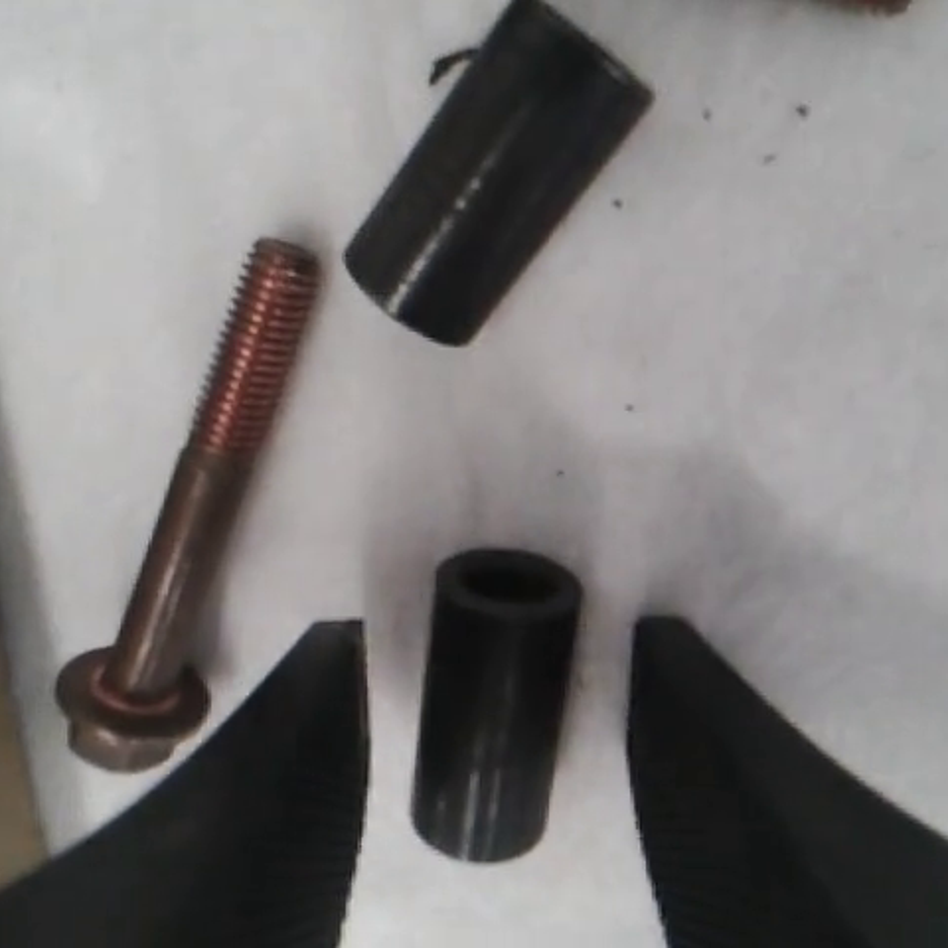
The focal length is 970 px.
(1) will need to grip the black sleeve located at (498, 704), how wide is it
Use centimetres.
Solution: 1.6 cm
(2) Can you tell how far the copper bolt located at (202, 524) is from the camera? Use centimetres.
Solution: 12.2 cm
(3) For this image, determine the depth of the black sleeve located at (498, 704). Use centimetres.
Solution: 11.0 cm
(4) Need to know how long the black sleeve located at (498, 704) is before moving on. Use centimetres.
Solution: 3.6 cm
